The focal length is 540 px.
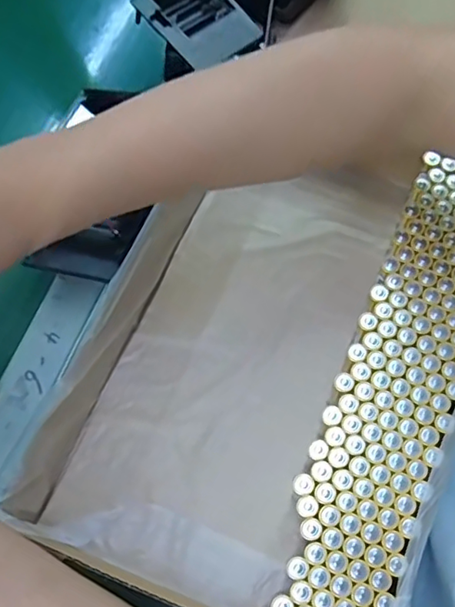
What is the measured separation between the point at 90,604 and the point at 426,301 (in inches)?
11.45

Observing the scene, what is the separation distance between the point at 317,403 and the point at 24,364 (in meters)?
0.229

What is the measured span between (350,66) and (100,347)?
237mm

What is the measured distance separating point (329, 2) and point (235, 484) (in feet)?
1.549

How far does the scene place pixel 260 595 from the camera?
330 millimetres

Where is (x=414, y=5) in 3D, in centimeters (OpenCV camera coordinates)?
(21.4, -31.4, 65.1)

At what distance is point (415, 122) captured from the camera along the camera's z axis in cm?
35.2

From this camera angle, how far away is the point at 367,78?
1.127 feet

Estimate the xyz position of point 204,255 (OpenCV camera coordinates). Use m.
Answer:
(-0.015, -0.031, 0.461)

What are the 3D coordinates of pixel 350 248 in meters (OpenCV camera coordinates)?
(0.105, -0.037, 0.449)

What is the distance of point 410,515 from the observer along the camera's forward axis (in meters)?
0.306

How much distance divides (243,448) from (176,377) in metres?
0.075

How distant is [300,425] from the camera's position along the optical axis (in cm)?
38.0

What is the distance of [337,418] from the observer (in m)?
0.340

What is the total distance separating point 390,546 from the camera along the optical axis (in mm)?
300

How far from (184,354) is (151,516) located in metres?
0.124

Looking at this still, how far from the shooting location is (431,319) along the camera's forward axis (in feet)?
1.207

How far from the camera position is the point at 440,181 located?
1.370 ft
